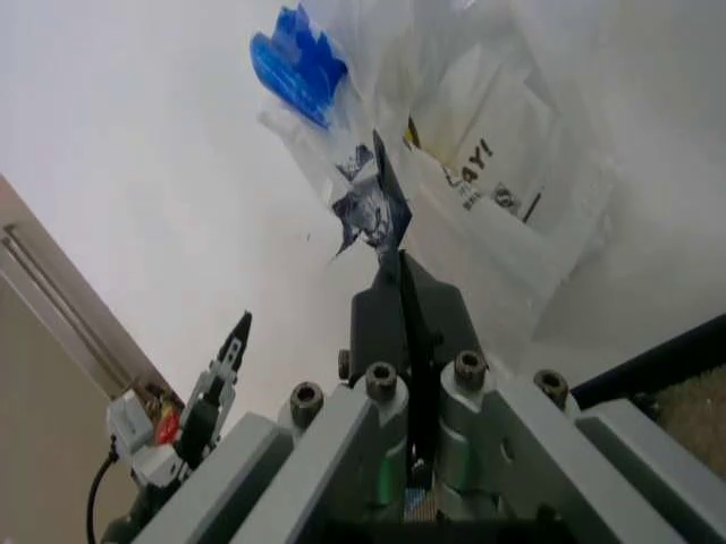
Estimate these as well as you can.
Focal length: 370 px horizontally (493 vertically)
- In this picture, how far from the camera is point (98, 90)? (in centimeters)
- Around 65.2 centimetres.
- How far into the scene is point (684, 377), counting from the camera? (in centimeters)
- The depth is 47.9 centimetres.
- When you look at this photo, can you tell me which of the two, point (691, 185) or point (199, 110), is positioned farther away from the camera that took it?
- Point (199, 110) is further away.
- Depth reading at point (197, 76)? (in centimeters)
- 58.1 centimetres or so.
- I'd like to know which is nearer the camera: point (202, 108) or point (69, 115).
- Point (202, 108) sits closer.
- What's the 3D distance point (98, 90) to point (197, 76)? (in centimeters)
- About 22.2 centimetres.
